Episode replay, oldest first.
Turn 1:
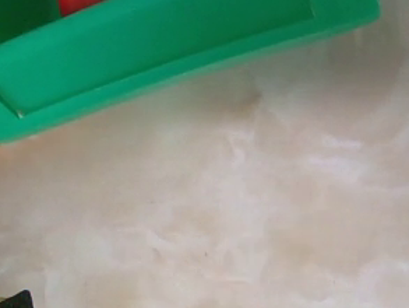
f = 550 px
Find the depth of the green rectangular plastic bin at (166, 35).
about 14.1cm
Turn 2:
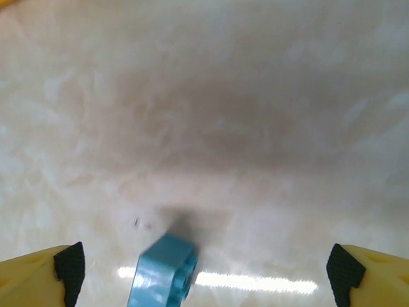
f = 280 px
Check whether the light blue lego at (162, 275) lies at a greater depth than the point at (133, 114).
no
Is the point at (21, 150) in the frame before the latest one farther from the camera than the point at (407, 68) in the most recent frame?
yes
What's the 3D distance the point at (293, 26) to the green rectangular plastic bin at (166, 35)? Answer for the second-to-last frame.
about 3.2cm
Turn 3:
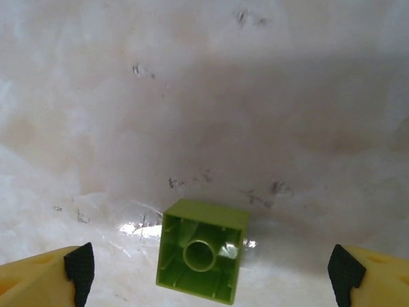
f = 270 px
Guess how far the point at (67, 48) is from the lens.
about 13.3cm
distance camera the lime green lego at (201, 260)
about 10.9cm
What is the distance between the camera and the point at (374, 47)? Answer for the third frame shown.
about 10.2cm
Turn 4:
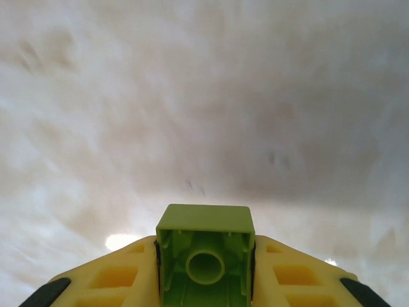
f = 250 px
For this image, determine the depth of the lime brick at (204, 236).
about 9.0cm
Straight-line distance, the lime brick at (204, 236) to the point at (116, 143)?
about 9.7cm
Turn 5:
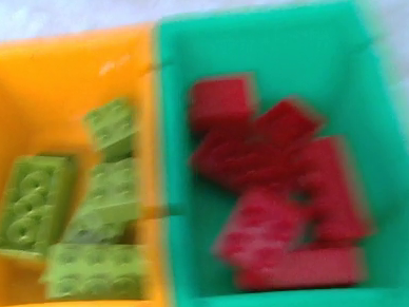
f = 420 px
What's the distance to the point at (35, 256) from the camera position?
about 23.3cm
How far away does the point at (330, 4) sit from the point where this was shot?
about 25.0cm
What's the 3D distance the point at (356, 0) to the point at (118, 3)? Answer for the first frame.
about 5.9cm
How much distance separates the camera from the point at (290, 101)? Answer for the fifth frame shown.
about 28.5cm
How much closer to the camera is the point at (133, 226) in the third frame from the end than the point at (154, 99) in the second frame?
2.4cm
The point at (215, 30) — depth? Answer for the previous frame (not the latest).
about 14.6cm
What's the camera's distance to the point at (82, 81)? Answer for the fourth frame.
about 16.1cm
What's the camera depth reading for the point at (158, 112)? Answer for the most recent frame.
about 22.5cm
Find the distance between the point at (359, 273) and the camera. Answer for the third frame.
about 7.5cm
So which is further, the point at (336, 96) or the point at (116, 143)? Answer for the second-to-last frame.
the point at (116, 143)
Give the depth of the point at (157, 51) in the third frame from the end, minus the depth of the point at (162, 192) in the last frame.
-7.9cm
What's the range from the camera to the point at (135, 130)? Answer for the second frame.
about 16.2cm
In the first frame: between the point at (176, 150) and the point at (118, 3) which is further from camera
the point at (176, 150)
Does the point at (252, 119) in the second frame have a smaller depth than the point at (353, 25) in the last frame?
yes
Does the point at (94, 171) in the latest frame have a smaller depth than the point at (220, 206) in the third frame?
no
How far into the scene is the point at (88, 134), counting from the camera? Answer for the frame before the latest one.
about 16.3cm
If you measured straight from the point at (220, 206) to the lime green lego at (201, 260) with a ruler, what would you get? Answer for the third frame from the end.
about 2.4cm
